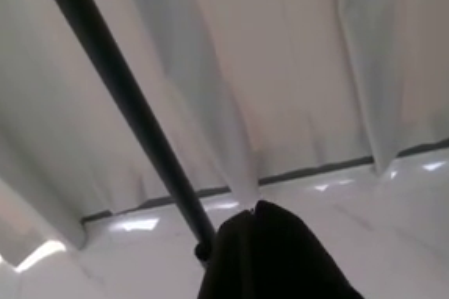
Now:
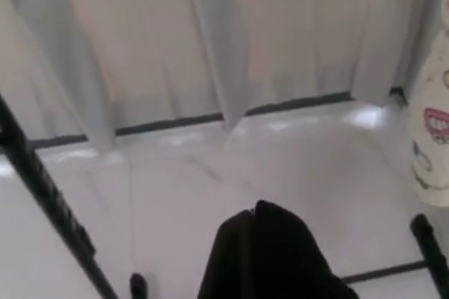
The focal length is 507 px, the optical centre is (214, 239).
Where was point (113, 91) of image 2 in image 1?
[255, 141]
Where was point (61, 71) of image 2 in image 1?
[207, 128]
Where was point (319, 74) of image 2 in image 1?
out of view
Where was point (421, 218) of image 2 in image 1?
out of view
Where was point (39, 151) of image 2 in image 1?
[182, 204]
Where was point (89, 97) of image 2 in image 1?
[233, 151]
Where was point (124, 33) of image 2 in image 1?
[269, 85]
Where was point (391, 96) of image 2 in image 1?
out of view
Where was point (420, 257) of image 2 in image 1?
out of view
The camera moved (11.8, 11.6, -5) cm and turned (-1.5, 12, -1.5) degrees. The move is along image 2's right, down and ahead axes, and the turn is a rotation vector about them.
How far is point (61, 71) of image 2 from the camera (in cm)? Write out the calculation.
In image 1: (207, 128)
Lens distortion: small
With the camera's turn undone = (207, 128) rotated by (1.5, -12, 1.5) degrees = (102, 109)
Shift in x = 102 - 61 = 41 px
Pixels from centre = 102 - 214 = -112 px
Depth = (focal length * move right - pixels from centre * move ahead) / shift = (507 * 11.8 - (-112) * (-5)) / 41 = (5982.6 - 560) / 41 = 5422.6 / 41 = 132.3 cm
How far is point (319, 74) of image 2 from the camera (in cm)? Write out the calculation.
In image 1: out of view, so can't triangulate
Depth ≈ 145.8 cm
